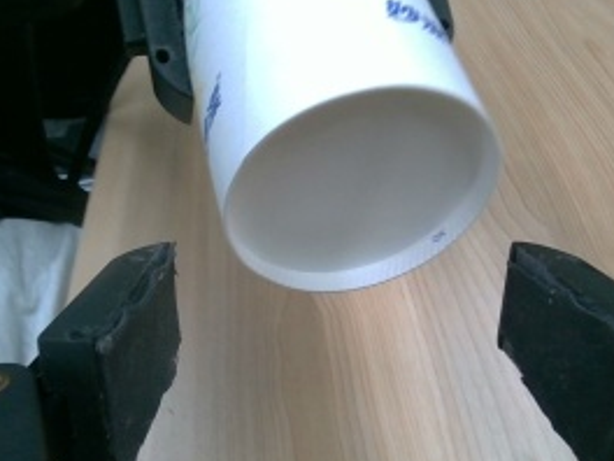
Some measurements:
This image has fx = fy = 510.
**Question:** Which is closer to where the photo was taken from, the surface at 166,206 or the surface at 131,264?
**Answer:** surface at 131,264

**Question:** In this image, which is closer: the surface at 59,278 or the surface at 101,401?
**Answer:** surface at 101,401

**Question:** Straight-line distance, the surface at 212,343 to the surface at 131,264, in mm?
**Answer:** 160

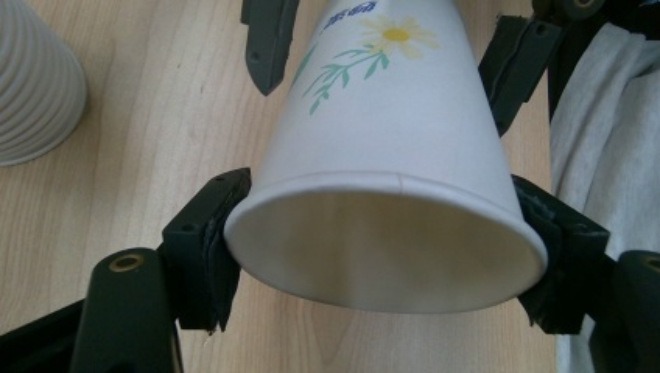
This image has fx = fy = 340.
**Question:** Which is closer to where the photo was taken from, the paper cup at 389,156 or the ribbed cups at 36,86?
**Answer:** paper cup

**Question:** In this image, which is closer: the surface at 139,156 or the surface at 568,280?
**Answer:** surface at 568,280

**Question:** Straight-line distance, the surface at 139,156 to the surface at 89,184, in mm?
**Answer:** 25

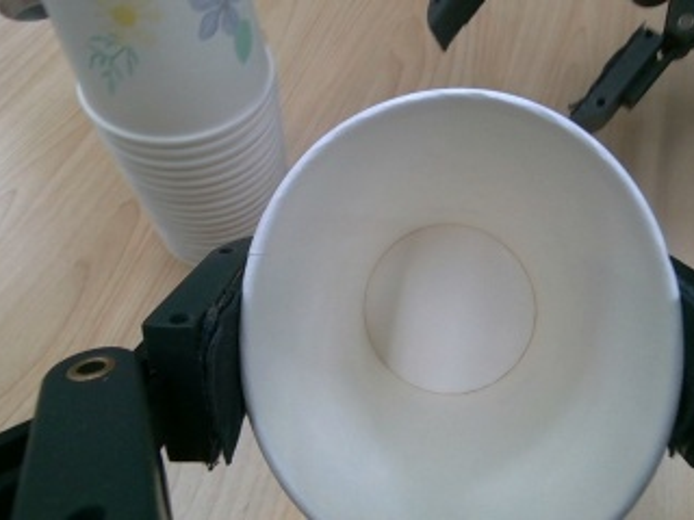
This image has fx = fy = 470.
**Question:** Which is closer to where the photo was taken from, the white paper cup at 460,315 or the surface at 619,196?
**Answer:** surface at 619,196

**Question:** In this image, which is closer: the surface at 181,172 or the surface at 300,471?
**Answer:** surface at 300,471

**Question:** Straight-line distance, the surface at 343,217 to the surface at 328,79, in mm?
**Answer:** 261

